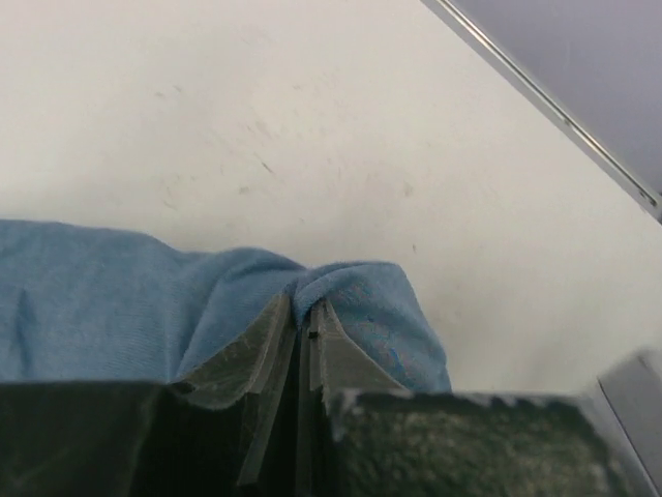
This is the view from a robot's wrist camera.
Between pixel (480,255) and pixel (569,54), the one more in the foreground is pixel (480,255).
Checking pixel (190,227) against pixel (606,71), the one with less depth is pixel (190,227).
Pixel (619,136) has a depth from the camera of 53.0 cm.
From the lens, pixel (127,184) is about 34.6 cm away.
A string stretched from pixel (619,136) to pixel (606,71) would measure 8.2 cm.
